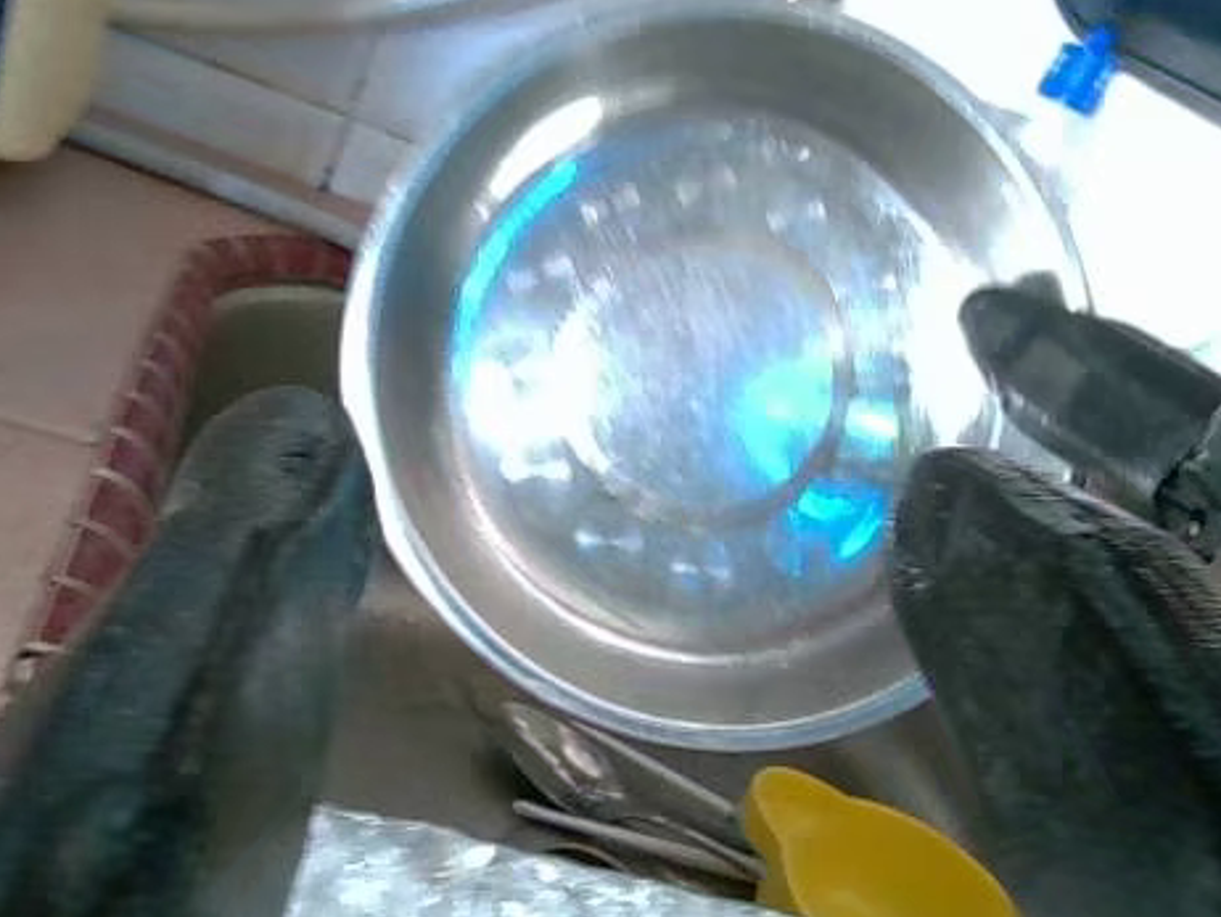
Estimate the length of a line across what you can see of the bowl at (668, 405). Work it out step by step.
Actual size ≈ 15.7 cm
Endpoints: (549, 702), (826, 15)
Size in the image = √((826 - 549)² + (702 - 15)²) = 741 px
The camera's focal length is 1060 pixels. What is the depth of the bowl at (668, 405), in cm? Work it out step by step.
Distance = focal length · actual size / size in the image = 1060 · 15.7 / 741 = 22.5 cm
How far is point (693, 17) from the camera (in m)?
0.227
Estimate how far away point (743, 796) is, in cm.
47.2
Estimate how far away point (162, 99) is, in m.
0.456
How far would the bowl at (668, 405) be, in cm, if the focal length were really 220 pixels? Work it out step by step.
Distance = focal length · actual size / size in the image = 220 · 15.7 / 741 = 4.7 cm
